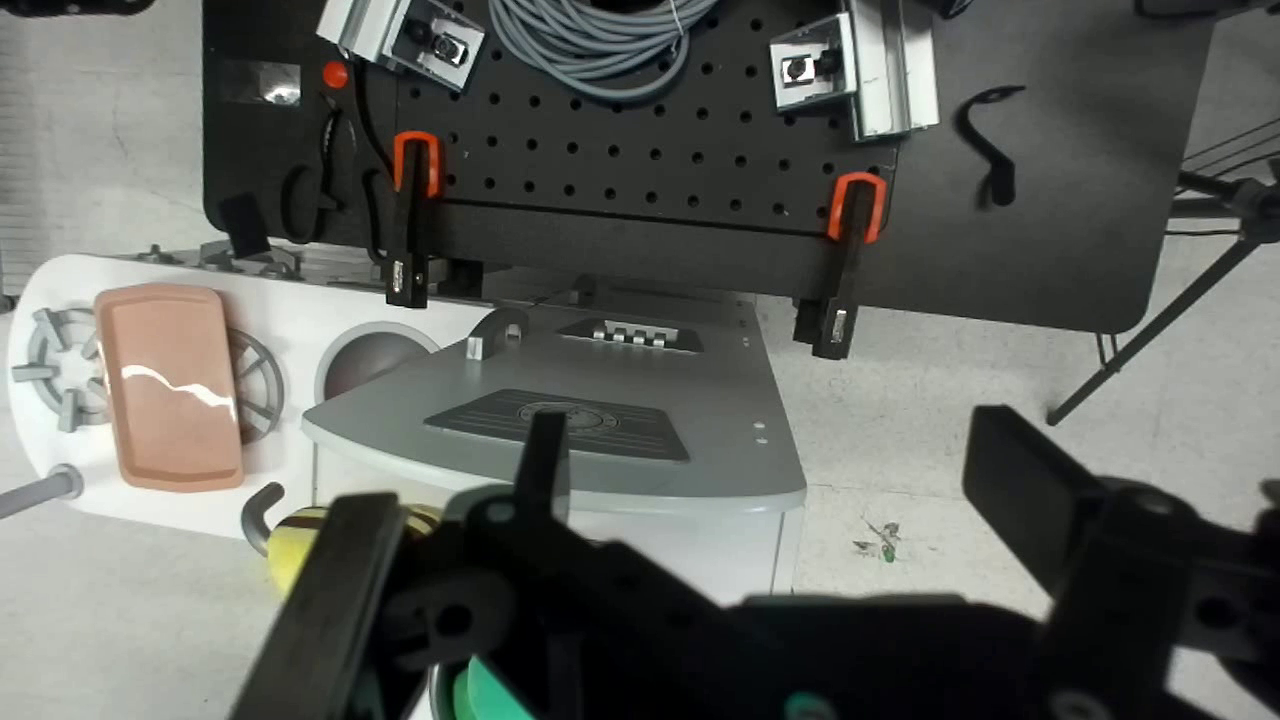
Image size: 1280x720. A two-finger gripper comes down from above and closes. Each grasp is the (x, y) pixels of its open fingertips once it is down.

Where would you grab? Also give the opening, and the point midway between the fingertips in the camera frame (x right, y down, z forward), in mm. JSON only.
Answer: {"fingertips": [[810, 260], [872, 267]], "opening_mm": 37, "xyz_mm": [122, -58, 443]}

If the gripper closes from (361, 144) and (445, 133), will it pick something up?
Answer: No

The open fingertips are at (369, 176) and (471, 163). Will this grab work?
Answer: Yes

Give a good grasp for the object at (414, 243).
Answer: [[375, 239], [457, 229]]

